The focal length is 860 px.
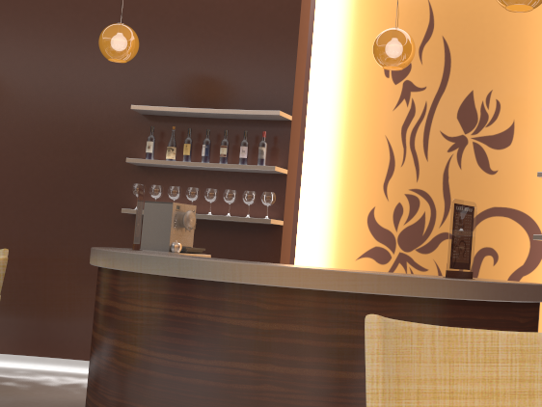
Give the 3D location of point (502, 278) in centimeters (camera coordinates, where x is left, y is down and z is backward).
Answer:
(-185, 60, -671)

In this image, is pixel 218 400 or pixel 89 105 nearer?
pixel 218 400

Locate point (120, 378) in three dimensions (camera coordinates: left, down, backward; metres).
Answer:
(0.80, 0.93, -4.61)

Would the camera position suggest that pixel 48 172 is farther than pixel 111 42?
Yes

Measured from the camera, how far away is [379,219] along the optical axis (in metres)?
7.39

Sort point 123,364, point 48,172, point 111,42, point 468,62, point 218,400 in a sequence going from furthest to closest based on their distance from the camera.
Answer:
point 48,172, point 468,62, point 111,42, point 123,364, point 218,400

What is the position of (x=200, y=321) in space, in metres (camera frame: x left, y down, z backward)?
(0.35, 0.59, -4.28)

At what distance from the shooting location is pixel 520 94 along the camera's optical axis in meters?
6.77

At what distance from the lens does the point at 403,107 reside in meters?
7.35

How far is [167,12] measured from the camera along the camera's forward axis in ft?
24.6

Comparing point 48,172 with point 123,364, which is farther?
point 48,172

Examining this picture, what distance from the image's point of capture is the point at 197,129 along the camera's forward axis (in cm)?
735

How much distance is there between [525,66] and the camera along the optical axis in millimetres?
6764

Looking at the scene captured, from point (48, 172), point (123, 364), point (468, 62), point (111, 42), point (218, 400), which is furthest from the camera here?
point (48, 172)

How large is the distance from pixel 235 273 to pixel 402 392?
1805mm

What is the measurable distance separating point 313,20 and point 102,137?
2.63m

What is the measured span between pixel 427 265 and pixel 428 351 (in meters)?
4.64

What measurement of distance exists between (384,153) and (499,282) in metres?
3.20

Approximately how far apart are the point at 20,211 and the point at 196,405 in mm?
3844

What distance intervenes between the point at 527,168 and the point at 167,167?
9.82 feet

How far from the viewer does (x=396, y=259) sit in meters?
7.26

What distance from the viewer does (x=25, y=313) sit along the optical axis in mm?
7479

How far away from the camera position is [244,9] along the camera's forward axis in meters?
7.30
